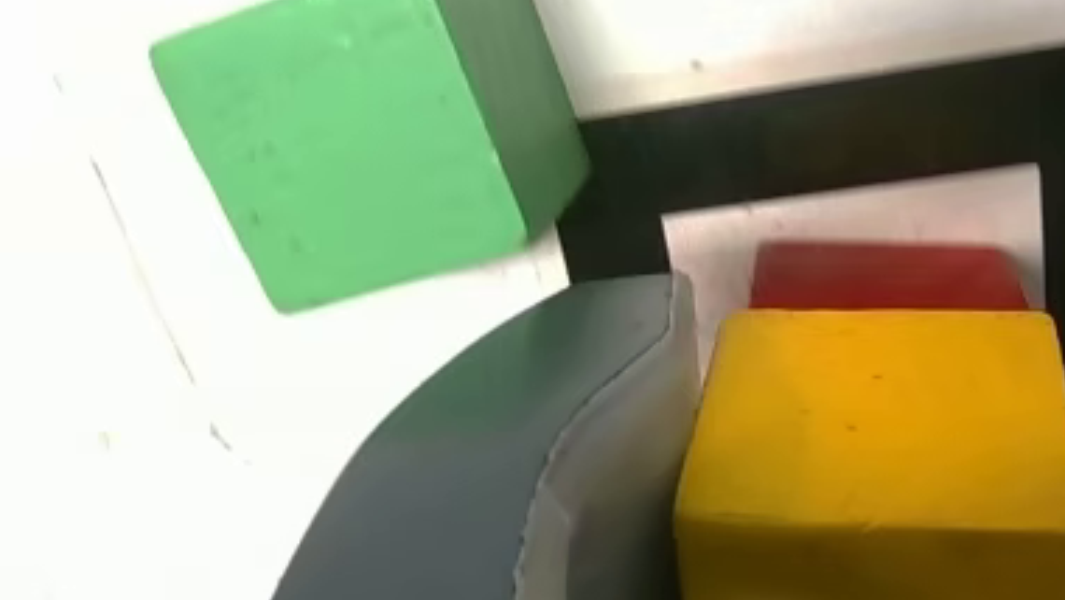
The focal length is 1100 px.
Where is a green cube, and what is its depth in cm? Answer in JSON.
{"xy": [376, 119], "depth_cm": 13.9}
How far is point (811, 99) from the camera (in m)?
0.172
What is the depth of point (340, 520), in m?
0.088
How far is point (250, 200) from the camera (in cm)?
14.6
